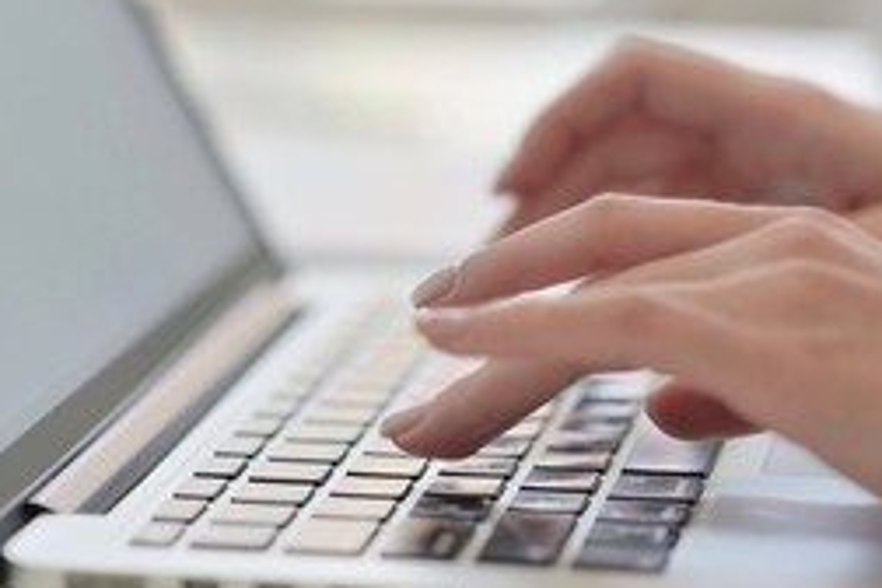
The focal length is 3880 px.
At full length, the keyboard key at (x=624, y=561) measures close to 1.7 centimetres.
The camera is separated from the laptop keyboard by 76.5 centimetres.
